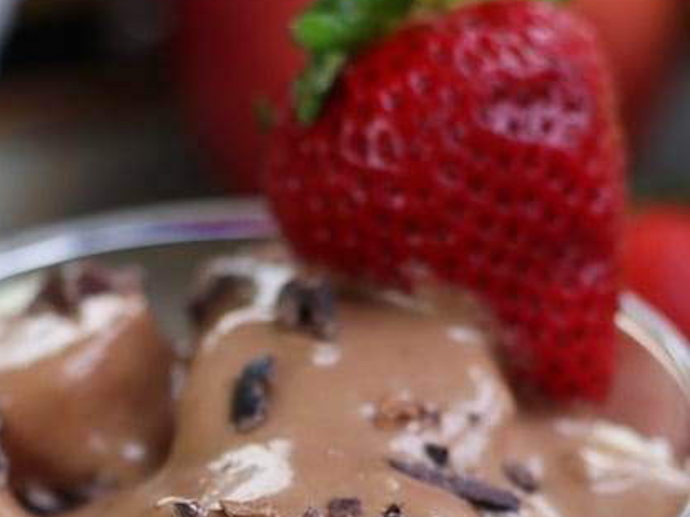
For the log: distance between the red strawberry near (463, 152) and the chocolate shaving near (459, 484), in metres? Approx. 0.035 metres
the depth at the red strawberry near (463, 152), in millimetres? Approx. 294 millimetres
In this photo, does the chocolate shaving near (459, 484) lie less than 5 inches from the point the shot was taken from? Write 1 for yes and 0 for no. 0
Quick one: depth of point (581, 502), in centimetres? Approx. 28.8 centimetres
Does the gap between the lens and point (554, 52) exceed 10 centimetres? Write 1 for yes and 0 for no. 1
